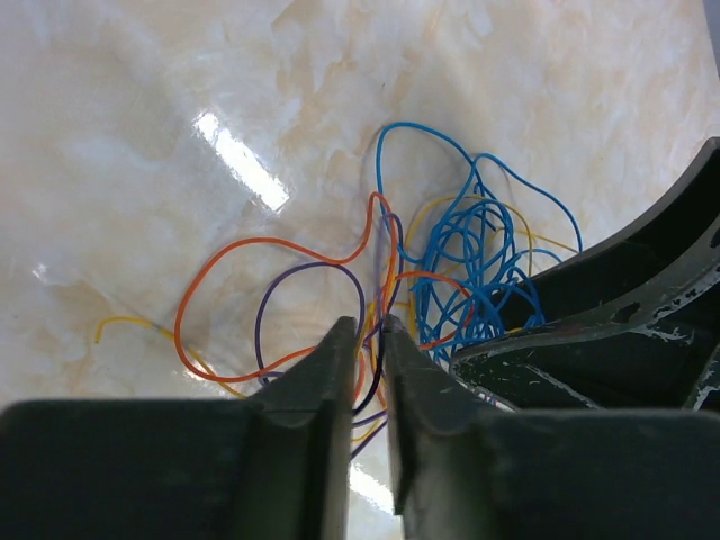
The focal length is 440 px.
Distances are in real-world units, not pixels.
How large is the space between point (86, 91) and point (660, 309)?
18.8cm

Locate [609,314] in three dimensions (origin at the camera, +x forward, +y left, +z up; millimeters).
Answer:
(140, -78, -14)

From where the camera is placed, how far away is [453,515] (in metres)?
0.046

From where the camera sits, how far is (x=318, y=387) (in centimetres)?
8.6

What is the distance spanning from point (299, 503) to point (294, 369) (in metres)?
0.040

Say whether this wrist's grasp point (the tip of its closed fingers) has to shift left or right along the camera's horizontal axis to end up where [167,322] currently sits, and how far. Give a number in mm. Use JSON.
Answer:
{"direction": "left", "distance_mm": 76}

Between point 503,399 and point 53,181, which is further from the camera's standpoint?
point 503,399

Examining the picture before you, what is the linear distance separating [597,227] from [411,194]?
0.166 metres

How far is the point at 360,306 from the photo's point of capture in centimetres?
21.1

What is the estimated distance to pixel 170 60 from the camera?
0.152 m

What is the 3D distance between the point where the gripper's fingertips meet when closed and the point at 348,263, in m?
0.059

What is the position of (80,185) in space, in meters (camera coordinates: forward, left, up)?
(0.144, 0.095, 0.028)

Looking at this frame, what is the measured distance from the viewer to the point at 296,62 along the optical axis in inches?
6.92

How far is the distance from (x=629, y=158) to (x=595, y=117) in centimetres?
5.2

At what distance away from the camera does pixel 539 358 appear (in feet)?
0.517

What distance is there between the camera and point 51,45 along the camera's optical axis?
0.442 ft

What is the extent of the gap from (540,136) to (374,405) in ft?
0.597

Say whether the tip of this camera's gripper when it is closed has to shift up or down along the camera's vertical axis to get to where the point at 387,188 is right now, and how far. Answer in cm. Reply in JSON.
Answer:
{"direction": "up", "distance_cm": 5.8}

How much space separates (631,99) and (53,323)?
0.357m

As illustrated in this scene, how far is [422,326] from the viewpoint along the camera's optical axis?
230mm

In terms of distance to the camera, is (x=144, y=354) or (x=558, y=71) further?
(x=558, y=71)

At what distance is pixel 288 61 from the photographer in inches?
6.85

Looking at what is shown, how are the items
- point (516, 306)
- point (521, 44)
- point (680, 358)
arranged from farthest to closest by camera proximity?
point (521, 44), point (516, 306), point (680, 358)

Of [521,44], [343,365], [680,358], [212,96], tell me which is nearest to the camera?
[343,365]

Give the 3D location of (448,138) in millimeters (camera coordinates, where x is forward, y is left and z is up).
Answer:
(222, -42, 67)

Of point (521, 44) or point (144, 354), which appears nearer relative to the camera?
point (144, 354)

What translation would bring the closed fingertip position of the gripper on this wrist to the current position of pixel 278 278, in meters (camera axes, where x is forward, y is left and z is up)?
(0.037, 0.038, 0.016)
